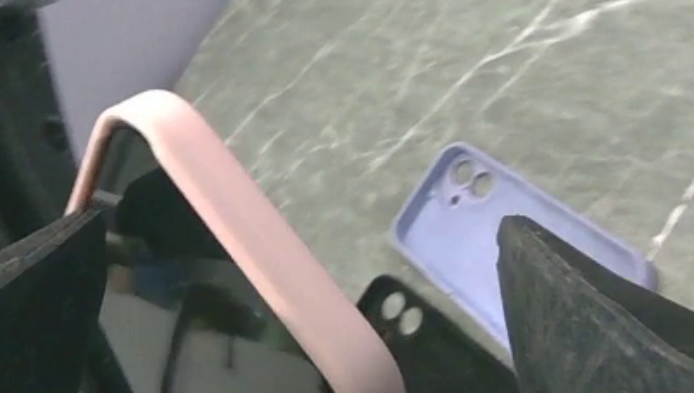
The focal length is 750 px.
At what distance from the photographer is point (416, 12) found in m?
0.534

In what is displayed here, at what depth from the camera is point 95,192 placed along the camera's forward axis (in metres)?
0.151

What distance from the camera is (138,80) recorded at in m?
0.757

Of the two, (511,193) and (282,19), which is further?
(282,19)

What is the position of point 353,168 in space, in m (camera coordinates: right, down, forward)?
(0.004, -0.021, 0.522)

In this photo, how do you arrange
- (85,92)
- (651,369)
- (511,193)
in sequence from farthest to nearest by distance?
(85,92) > (511,193) > (651,369)

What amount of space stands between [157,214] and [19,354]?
0.035 m

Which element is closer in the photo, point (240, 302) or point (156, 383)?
point (240, 302)

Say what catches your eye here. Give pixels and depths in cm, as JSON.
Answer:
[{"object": "phone", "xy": [211, 390], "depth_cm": 15.9}]

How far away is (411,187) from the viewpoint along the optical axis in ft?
1.573

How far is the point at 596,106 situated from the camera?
16.14 inches

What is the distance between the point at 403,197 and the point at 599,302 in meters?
0.384

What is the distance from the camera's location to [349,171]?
52.2 centimetres

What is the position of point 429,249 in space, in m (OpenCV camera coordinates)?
(0.048, 0.030, 0.448)

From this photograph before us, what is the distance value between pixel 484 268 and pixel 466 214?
37mm

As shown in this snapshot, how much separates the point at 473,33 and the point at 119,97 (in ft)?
1.352

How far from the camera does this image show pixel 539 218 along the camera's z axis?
40.9 cm

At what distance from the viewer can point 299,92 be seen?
0.596 meters
